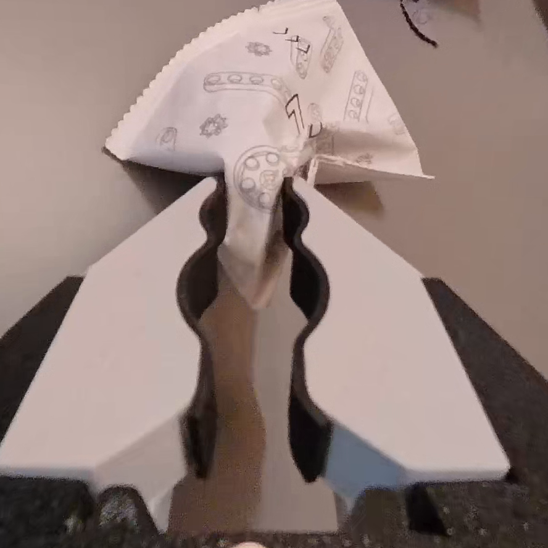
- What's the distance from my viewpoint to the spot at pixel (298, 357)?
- Close to 8.1 cm.
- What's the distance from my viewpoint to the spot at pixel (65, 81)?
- Close to 14.2 cm.
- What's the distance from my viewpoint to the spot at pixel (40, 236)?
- Close to 13.3 cm.
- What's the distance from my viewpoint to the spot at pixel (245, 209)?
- Close to 13.1 cm.
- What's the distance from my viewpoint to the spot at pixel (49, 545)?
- Close to 5.5 cm.
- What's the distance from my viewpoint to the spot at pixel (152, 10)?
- Close to 16.0 cm.
